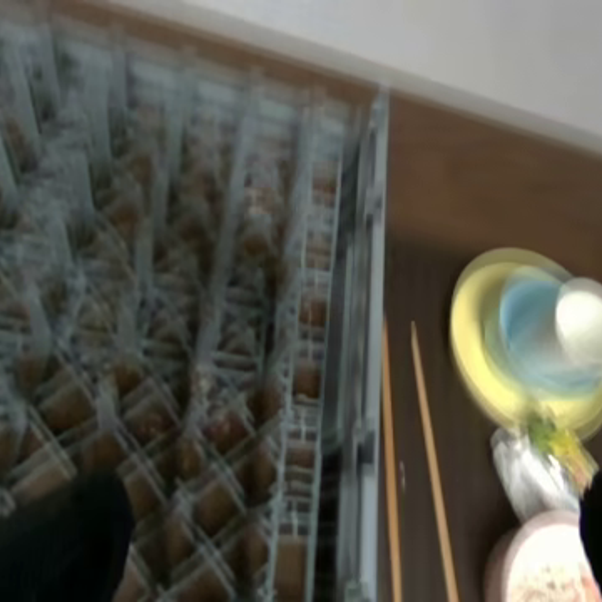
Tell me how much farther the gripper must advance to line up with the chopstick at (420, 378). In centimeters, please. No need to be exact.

33 centimetres.

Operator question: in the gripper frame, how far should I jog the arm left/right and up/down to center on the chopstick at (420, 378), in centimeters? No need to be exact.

Right 6 centimetres, down 20 centimetres.

